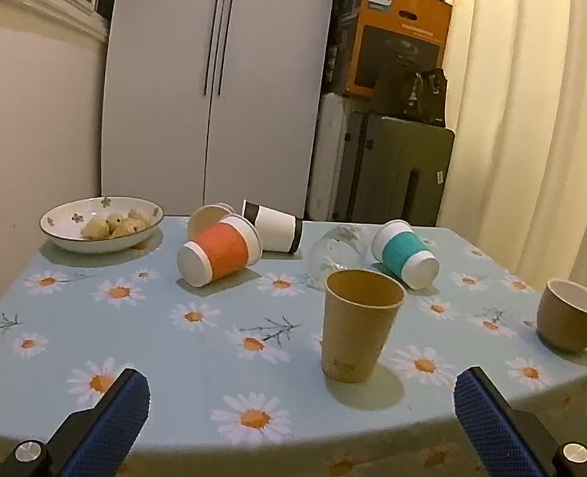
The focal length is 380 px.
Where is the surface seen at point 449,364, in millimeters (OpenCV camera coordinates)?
(163, 130, 360)

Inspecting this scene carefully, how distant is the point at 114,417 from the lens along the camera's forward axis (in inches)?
3.22

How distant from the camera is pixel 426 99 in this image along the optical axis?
1345 mm

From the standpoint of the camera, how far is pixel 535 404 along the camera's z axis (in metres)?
0.32

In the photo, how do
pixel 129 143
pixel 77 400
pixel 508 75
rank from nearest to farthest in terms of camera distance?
1. pixel 77 400
2. pixel 508 75
3. pixel 129 143

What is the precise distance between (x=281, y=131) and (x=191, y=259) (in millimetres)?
1425

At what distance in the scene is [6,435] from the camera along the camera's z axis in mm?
198

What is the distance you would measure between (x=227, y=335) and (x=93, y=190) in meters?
1.55

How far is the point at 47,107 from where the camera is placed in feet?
3.19

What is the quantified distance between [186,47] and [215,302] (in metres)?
1.48

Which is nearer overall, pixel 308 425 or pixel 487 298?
pixel 308 425

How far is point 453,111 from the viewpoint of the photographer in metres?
1.43

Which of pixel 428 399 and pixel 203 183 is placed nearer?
pixel 428 399

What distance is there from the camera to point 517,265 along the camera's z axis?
3.687ft

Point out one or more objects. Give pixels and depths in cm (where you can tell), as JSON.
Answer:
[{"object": "orange cup", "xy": [219, 257], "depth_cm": 44.4}, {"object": "clear glass", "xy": [333, 251]}, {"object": "tan mug", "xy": [573, 315], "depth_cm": 36.3}, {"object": "white-and-black cup", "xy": [272, 226], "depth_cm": 54.8}, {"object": "teal cup", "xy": [405, 255], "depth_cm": 51.2}, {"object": "daisy tablecloth table", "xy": [153, 347], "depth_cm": 33.5}]

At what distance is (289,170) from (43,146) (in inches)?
44.82

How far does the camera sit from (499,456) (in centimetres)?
7.2

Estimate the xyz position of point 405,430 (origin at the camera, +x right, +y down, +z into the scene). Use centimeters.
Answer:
(9.2, 15.7, 27.7)
